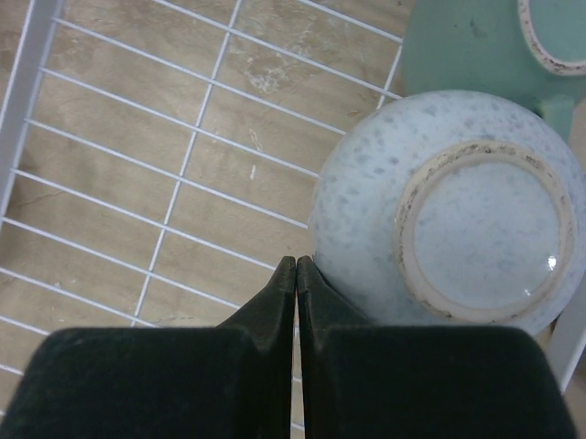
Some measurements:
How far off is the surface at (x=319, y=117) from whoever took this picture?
Around 22.5 cm.

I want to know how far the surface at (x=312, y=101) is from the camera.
About 22.4 cm.

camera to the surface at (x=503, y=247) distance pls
Estimated at 9.8 cm.

